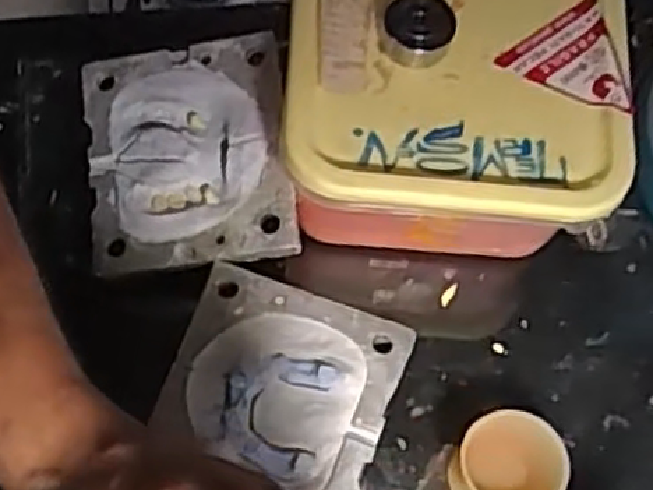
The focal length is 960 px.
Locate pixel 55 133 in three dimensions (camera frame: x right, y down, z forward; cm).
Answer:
(-16.9, -7.0, 58.7)

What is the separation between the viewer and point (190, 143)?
0.53 m

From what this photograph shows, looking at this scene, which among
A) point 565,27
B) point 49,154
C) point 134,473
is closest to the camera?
point 134,473

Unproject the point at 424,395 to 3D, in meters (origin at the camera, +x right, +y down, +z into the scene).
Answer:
(0.054, 0.085, 0.542)

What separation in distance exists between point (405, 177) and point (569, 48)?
0.401 feet

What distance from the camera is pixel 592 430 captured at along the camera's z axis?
1.804 ft

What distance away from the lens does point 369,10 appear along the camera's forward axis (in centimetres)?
52.7

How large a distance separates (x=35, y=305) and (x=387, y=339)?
242mm

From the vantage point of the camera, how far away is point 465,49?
0.52 meters

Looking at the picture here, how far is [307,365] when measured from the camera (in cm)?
49.9

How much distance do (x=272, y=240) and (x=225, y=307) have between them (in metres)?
0.04

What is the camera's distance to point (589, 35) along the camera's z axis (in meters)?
0.53

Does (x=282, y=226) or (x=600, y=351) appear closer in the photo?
(x=282, y=226)

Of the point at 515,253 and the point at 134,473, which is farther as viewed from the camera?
the point at 515,253

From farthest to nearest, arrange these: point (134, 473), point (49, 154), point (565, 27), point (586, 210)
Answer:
point (49, 154), point (565, 27), point (586, 210), point (134, 473)

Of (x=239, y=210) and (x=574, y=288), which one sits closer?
(x=239, y=210)

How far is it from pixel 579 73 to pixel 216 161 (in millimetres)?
195

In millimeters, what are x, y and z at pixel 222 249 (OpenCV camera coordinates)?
(-57, 2, 516)

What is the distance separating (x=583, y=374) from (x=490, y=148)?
0.15m

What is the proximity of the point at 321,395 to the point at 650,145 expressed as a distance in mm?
248

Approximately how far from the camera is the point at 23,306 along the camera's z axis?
304 millimetres

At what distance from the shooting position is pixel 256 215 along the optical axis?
20.29 inches

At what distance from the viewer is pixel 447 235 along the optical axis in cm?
53.5
